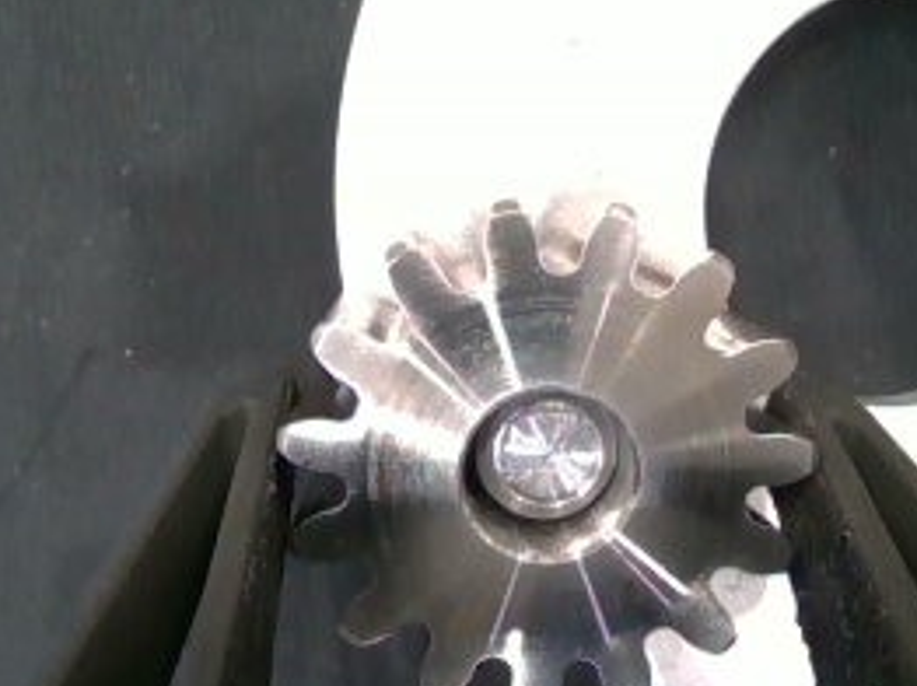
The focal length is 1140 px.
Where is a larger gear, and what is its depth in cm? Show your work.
Location: (547, 456)
Opposite edges: (500, 204), (585, 658)
Size in pixels = sqrt((585 - 500)^2 + (658 - 204)^2) = 462 px
Actual size ≈ 4.3 cm
Distance from the camera = focal length * actual size / size in pixels = 1140 * 4.3 / 462 = 10.6 cm
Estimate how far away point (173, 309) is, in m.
0.14
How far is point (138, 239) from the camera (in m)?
0.14
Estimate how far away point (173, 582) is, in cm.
9.3
